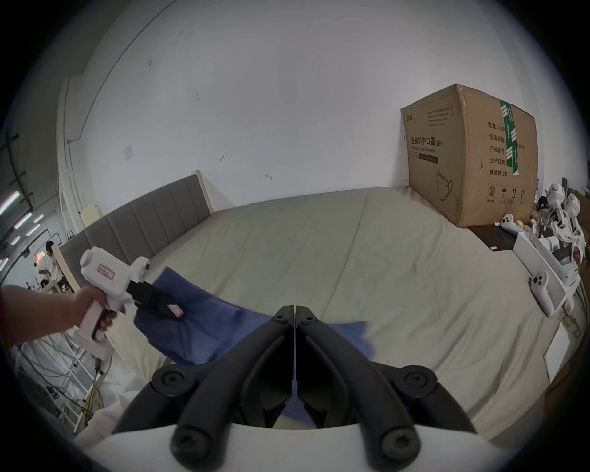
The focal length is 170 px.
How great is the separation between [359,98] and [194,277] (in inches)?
47.67

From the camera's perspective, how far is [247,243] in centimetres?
66.1

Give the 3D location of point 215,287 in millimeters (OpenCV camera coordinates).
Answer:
(-227, 146, 453)

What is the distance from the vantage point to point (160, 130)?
3.602 ft

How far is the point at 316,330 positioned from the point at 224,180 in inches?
53.67

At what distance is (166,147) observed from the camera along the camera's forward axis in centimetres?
117.8

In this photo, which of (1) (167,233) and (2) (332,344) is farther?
(1) (167,233)

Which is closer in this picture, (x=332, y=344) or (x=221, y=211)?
(x=332, y=344)

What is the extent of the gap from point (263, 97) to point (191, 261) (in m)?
1.043

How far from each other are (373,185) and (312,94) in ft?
2.247

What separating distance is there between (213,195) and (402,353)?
1494mm

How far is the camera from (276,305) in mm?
360

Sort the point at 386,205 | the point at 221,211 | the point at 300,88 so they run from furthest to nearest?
1. the point at 221,211
2. the point at 300,88
3. the point at 386,205

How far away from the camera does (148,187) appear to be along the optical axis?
1.444 meters

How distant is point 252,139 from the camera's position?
1033 millimetres

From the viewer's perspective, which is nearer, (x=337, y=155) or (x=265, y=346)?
(x=265, y=346)

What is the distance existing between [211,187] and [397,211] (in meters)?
1.310

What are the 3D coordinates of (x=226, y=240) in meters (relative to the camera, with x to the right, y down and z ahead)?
(-0.307, 0.016, 0.744)

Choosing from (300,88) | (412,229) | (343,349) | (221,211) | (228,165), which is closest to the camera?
(343,349)

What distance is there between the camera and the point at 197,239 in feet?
2.819

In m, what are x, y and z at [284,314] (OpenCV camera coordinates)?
(-0.006, 0.046, 0.096)

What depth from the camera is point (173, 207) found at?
0.979m

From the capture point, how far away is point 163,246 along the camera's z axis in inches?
34.93
